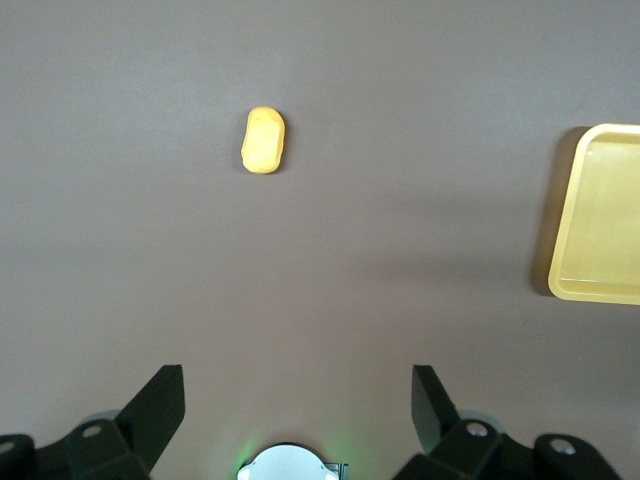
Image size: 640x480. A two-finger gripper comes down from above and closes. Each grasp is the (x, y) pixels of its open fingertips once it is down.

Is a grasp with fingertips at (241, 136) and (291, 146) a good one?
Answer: Yes

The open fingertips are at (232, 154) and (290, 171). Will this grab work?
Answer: Yes

